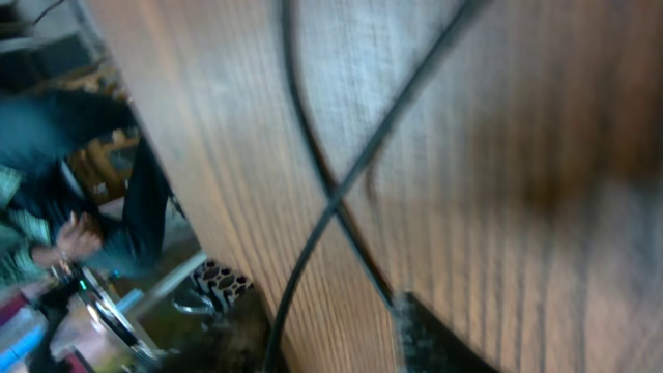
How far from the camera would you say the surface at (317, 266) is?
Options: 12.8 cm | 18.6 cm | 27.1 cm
18.6 cm
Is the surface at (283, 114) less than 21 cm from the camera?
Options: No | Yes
Yes
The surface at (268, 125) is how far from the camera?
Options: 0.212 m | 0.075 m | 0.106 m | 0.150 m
0.150 m
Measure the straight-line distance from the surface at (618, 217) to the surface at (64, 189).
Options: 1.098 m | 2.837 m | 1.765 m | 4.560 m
1.098 m
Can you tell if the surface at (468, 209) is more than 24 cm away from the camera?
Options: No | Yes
No
